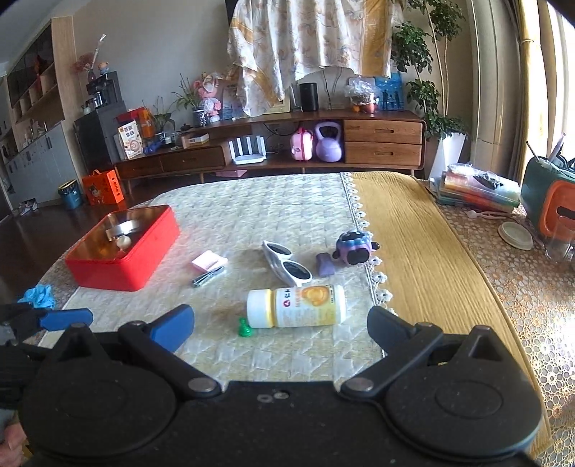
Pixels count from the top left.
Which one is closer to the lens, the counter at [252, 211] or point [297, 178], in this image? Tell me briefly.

The counter at [252, 211] is the nearer one.

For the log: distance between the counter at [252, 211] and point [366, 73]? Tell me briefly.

About 150.7 cm.

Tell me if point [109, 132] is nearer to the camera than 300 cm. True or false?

true

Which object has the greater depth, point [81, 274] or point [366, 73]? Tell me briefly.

Point [366, 73] is farther.

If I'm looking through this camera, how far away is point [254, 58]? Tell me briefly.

Looks like 150.1 cm.

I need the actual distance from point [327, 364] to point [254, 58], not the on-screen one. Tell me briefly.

Somewhere around 189.2 cm.

